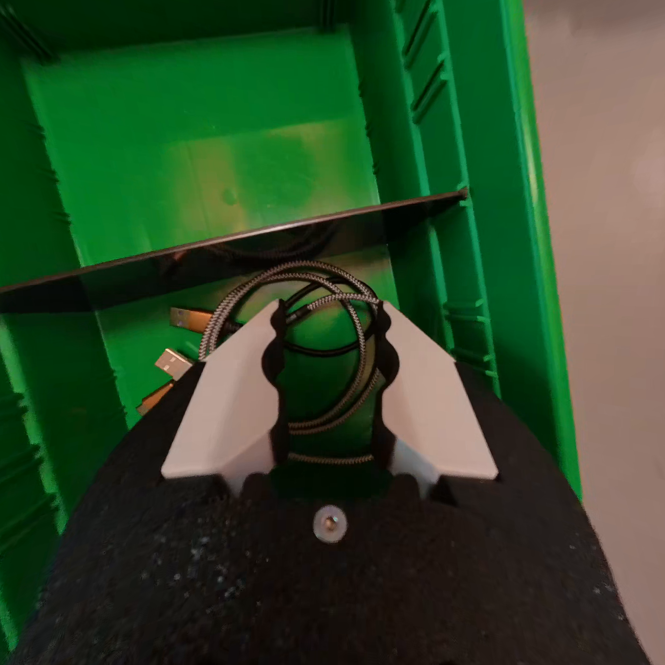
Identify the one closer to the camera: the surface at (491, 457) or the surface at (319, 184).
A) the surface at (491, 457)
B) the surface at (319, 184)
A
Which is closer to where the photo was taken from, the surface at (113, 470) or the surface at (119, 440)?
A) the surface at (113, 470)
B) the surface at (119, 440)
A
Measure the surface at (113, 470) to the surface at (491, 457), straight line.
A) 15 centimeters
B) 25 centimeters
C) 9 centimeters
C
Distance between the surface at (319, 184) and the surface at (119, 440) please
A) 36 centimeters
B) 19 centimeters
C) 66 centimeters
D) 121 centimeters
B
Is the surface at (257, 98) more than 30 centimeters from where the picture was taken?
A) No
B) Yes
A
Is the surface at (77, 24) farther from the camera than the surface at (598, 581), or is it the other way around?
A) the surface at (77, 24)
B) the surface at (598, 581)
A
